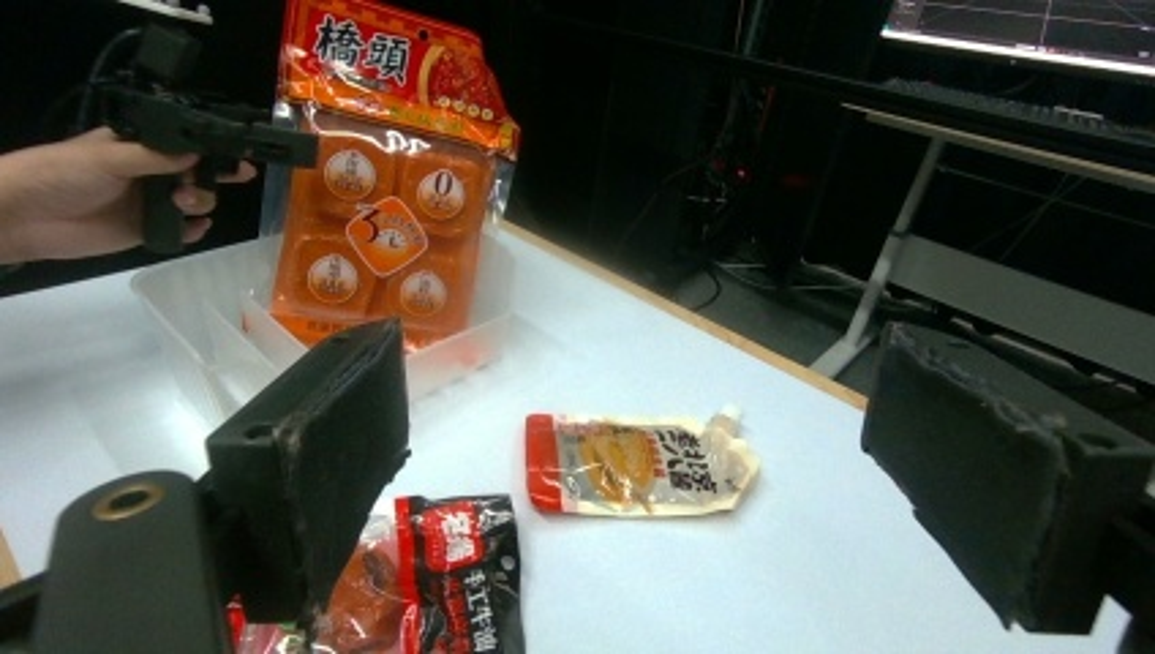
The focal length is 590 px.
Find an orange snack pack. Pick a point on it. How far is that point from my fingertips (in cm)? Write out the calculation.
Where the fingertips would meet: at (623, 360), depth ≈ 11.2 cm
Orange snack pack: at (390, 91), depth ≈ 44.9 cm
Forward = object depth − fingertip depth = 44.9 − 11.2 = 33.7 cm
Right of the fingertips ≈ -15.0 cm
Down from the fingertips ≈ -18.5 cm
Straight-line distance = √(forward² + right² + down²) = √(33.7² + (-15.0)² + (-18.5)²) = 41.3 cm
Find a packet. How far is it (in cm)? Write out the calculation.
Location: (611, 467)
Edge pixels: (526, 468), (754, 459)
Span in the image = √((754 − 526)² + (468 − 459)²) = 228 px
True span ≈ 16.0 cm
Depth = focal length × true span ÷ span in the image = 590 × 16.0 ÷ 228 = 41.4 cm
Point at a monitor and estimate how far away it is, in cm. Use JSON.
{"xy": [1093, 34], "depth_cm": 120.6}
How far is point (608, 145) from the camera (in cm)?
172.6
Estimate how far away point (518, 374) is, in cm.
48.9
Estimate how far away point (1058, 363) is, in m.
1.82
